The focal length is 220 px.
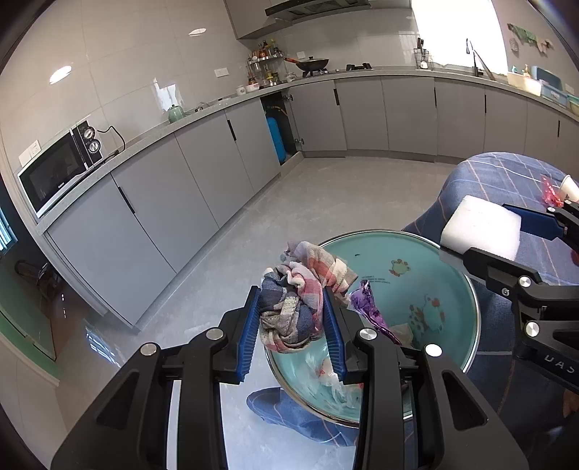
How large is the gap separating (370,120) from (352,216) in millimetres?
930

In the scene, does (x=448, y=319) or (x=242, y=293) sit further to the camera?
(x=242, y=293)

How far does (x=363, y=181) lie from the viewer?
1552 millimetres

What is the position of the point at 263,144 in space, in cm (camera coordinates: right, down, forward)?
(-19.6, -70.0, 156.8)

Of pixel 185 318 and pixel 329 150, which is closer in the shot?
pixel 185 318

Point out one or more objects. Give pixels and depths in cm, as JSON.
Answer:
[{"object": "teal basin", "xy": [416, 260], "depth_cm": 25.2}, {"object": "purple wrapper", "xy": [369, 307], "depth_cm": 32.4}, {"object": "crumpled plaid cloth", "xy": [300, 289], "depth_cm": 10.8}]

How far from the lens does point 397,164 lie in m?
1.640

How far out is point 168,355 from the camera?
0.065 meters

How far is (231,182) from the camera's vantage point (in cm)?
136.8

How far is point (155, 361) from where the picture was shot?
5.5 cm

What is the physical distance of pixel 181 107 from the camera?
1444 mm

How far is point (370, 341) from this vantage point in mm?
70

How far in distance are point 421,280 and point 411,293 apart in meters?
0.034

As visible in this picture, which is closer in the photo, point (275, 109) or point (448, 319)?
point (448, 319)

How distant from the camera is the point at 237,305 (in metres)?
0.986

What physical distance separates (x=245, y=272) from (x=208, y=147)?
740 mm

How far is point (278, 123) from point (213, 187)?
111.1cm

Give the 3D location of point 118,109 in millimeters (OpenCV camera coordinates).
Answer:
(-1186, -884, 1000)
